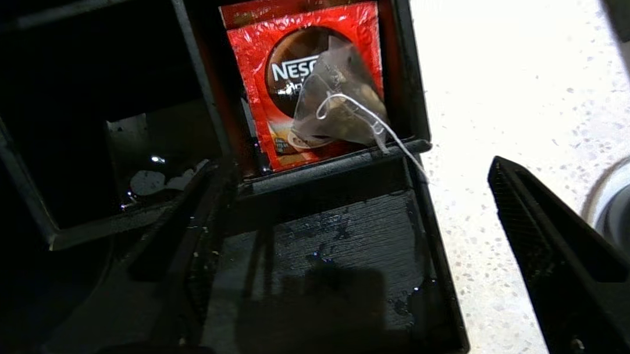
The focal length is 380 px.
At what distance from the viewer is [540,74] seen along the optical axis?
0.728 ft

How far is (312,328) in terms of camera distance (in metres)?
0.218

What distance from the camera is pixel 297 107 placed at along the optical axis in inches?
7.05

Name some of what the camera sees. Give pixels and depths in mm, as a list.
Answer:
- tea bag (336, 105): 163 mm
- red packet (275, 89): 176 mm

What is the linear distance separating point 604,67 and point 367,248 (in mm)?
184

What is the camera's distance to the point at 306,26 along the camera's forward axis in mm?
162

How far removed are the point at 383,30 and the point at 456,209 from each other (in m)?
0.117

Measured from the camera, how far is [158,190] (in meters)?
0.208

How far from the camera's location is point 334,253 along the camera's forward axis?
0.710ft

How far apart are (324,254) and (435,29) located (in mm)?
148

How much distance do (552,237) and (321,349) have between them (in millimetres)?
168

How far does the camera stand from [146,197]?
20.8 cm

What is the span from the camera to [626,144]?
0.726ft

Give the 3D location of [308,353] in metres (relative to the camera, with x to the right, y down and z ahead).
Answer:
(-0.004, 0.103, 0.218)

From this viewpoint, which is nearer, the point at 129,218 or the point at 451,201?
the point at 129,218

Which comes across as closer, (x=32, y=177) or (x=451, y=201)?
(x=32, y=177)

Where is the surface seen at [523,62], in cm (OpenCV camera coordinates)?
(12.5, -6.9, 22.1)
